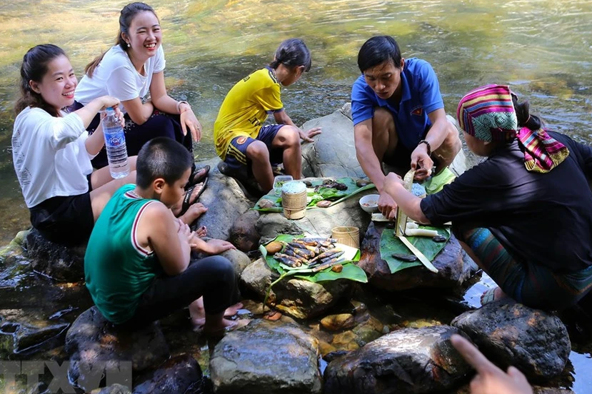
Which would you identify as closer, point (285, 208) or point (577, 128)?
point (285, 208)

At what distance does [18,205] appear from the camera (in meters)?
5.47

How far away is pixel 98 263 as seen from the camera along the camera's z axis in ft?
10.1

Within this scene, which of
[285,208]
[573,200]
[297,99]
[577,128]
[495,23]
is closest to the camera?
[573,200]

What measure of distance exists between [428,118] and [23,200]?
3991mm

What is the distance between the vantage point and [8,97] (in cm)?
826

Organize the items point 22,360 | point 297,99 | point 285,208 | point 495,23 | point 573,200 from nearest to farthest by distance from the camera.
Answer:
1. point 573,200
2. point 22,360
3. point 285,208
4. point 297,99
5. point 495,23

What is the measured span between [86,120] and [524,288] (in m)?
2.97

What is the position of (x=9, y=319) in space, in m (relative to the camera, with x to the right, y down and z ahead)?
(-1.93, 0.83, 3.78)

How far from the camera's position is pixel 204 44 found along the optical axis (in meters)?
10.7

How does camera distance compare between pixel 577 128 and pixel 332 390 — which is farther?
pixel 577 128

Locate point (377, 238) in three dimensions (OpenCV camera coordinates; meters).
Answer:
(0.59, 0.30, 3.99)

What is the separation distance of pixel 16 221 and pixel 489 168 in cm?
431

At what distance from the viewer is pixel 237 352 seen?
308cm

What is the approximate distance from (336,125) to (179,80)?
383 cm

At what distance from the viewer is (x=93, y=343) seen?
128 inches

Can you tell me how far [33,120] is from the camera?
3.69m

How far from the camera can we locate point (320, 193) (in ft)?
15.0

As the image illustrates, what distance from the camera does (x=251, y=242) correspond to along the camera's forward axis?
4.39m

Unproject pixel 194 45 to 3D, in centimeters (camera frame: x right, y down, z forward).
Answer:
(-197, -295, 1072)

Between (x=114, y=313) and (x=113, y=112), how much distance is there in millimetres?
1542

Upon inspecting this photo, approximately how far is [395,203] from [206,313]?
150cm

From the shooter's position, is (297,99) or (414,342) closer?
(414,342)
